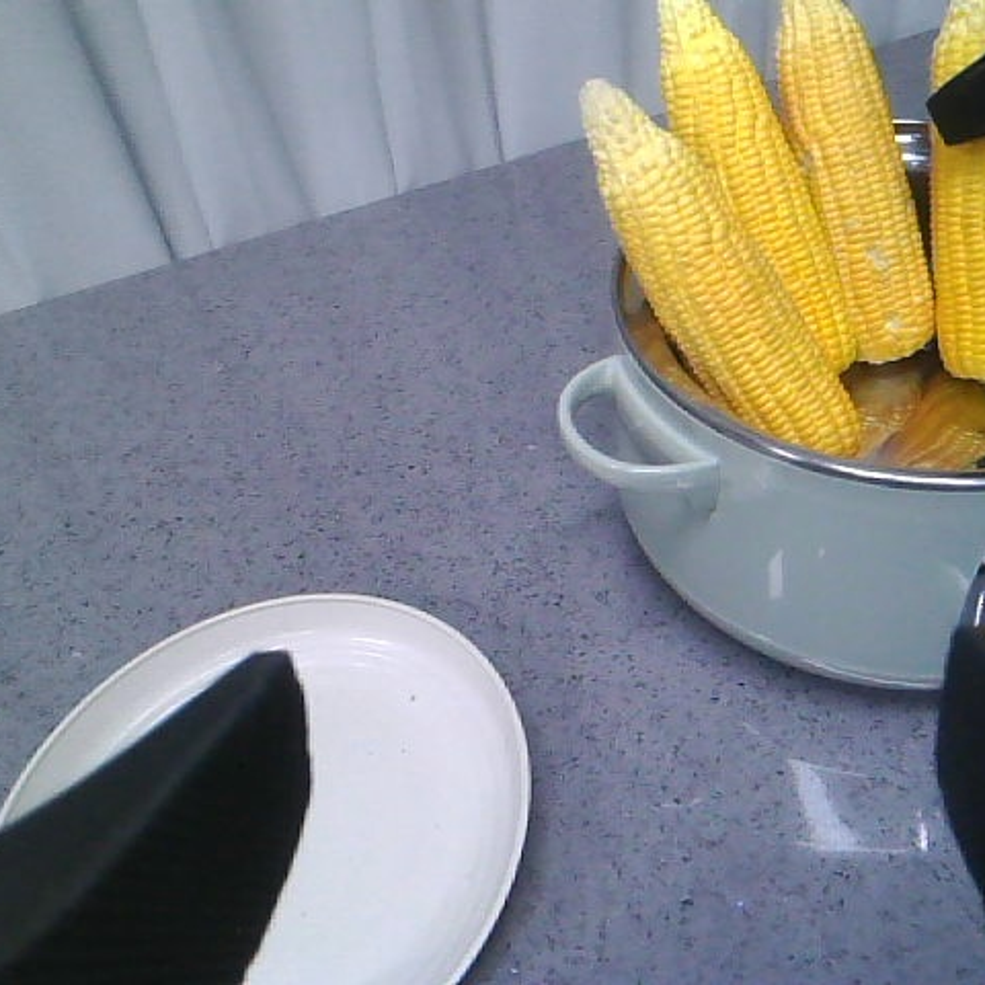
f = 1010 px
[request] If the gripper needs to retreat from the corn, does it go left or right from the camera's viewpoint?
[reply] Left.
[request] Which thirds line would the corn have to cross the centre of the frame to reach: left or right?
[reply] Left.
